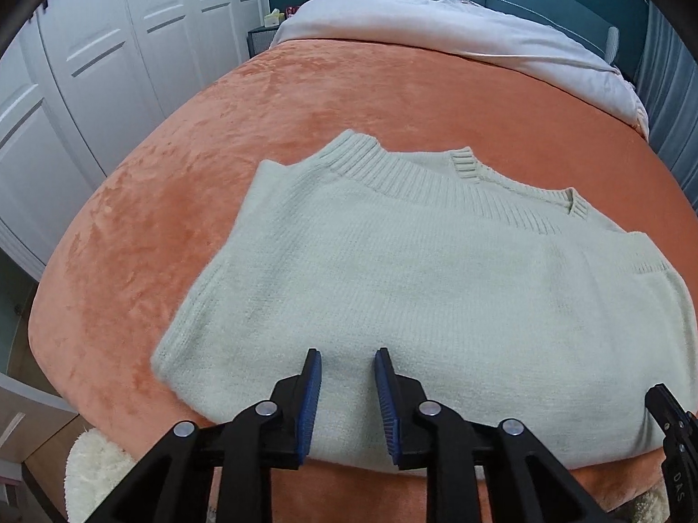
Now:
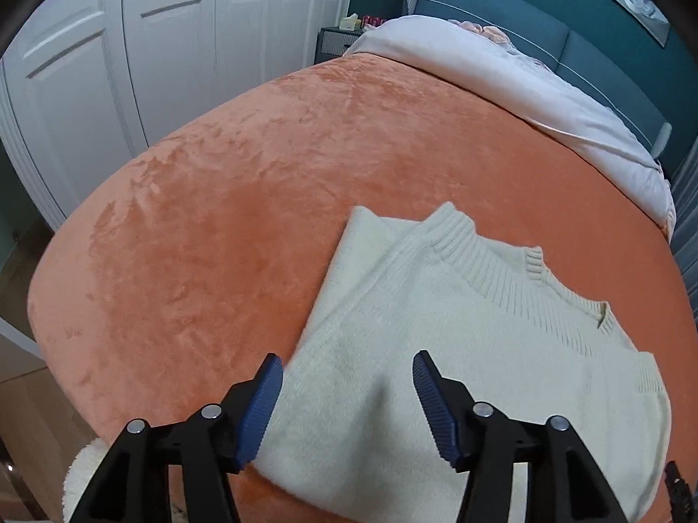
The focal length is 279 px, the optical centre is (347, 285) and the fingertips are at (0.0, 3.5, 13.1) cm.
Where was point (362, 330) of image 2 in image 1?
[248, 248]
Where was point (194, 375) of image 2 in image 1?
[143, 337]
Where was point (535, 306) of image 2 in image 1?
[475, 200]
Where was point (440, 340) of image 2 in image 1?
[344, 245]
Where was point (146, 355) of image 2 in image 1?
[109, 334]
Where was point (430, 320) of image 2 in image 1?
[328, 229]
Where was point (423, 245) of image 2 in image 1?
[316, 168]
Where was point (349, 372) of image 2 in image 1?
[237, 284]
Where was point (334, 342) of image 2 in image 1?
[226, 264]
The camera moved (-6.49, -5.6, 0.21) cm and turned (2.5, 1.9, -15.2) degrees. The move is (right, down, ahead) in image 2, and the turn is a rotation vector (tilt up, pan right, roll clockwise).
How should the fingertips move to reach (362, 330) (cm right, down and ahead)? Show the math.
Match in image 1: (248, 248)
Lens distortion: small
Corrected for the turn = (248, 248) rotated by (-2.5, -1.9, 15.2) degrees = (250, 234)
Disparity in x = 250 - 362 = -112 px
Pixels from centre = 250 - 347 = -97 px
Depth = (focal length * move right - pixels from centre * move ahead) / disparity = (279 * (-6.49) - (-97) * 0.21) / (-112) = (-1810.71 - (-20.37)) / (-112) = -1790.34 / (-112) = 16.0 cm
Right of the camera = (x - centre x) * depth / focal length = (362 - 347) * 16.0 / 279 = 0.9 cm
Down from the camera = (y - centre y) * depth / focal length = (330 - 285) * 16.0 / 279 = 2.6 cm
From the fingertips = (right, down, depth) - fingertips = (0.9, 2.6, 16.0) - (0.0, 3.5, 13.1) = (0.9, -0.9, 2.9) cm
Between the fingers? no
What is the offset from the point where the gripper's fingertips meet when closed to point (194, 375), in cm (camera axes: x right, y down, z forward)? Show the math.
Match in image 1: (143, 337)
Lens distortion: too large to triangulate
Estimated depth ~ 16.0 cm
Right of the camera ~ -10.3 cm
Down from the camera ~ 6.0 cm
From the fingertips = (right, down, depth) - fingertips = (-10.3, 6.0, 16.0) - (0.0, 3.5, 13.1) = (-10.3, 2.5, 2.9) cm
Between the fingers? no
